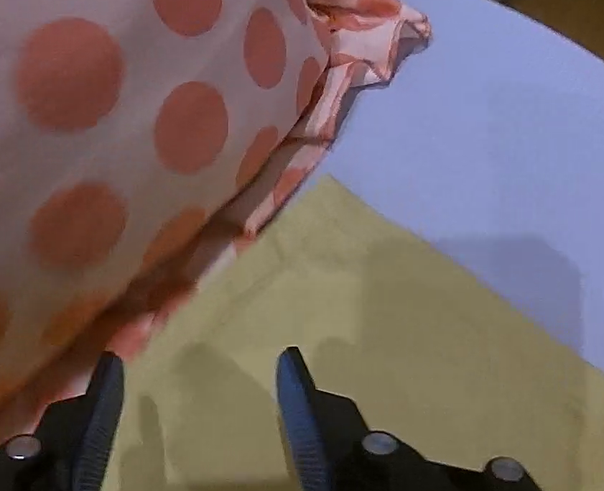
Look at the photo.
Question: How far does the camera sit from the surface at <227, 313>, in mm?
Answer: Roughly 160 millimetres.

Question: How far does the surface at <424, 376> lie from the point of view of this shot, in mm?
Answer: Roughly 143 millimetres.

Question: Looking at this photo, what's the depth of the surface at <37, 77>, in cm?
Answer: Roughly 9.1 centimetres.

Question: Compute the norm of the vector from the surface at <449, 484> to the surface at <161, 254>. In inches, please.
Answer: Roughly 4.9 inches.

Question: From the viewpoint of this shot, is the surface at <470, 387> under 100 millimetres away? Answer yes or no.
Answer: No.

